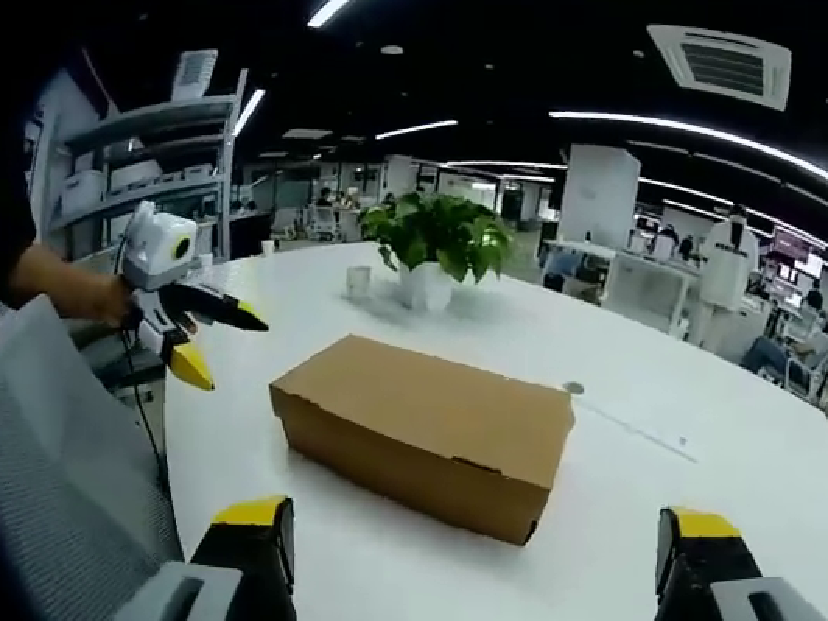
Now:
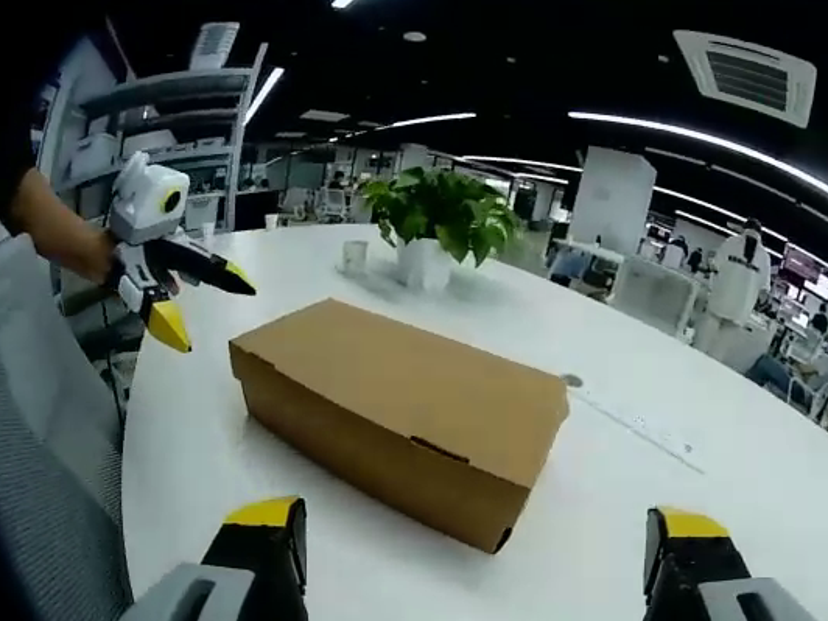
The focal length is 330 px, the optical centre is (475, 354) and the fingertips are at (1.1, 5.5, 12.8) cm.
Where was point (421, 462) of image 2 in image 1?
[454, 475]
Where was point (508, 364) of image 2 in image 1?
[517, 384]
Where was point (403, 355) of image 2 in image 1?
[430, 386]
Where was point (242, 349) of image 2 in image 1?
[284, 391]
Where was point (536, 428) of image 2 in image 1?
[548, 438]
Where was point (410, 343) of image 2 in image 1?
[433, 374]
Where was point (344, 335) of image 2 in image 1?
[374, 371]
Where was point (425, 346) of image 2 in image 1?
[447, 376]
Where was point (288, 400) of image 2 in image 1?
[327, 433]
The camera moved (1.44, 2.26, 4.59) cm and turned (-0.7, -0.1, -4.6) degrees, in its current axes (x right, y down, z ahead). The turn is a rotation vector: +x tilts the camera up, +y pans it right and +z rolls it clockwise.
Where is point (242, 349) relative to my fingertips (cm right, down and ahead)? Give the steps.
In image 1: (284, 391)
Lens distortion: too large to triangulate
Depth ≈ 24.8 cm
Right of the camera ≈ -21.4 cm
Down from the camera ≈ -0.5 cm
From the fingertips = (right, down, depth) − fingertips = (-21.4, -0.5, 24.8) − (1.1, 5.5, 12.8) = (-22.5, -6.0, 12.0) cm
Between the fingers? no
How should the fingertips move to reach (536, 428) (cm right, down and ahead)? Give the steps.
In image 1: (548, 438)
Lens distortion: too large to triangulate
Depth ≈ 23.2 cm
Right of the camera ≈ 4.4 cm
Down from the camera ≈ 5.4 cm
From the fingertips = (right, down, depth) − fingertips = (4.4, 5.4, 23.2) − (1.1, 5.5, 12.8) = (3.3, -0.1, 10.4) cm
Between the fingers? no
